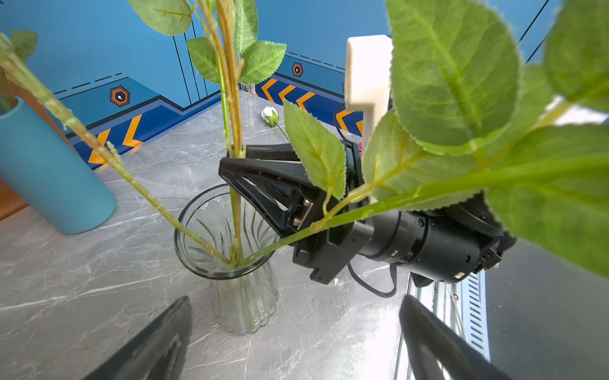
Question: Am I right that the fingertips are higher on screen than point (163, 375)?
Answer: Yes.

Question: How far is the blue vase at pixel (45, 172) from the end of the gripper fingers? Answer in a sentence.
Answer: The distance separating the blue vase at pixel (45, 172) from the fingertips is 440 mm.

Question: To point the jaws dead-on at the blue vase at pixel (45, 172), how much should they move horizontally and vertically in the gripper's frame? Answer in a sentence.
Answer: Move the gripper 370 mm to the left and 37 mm down.

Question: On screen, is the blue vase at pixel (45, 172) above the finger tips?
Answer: Yes.

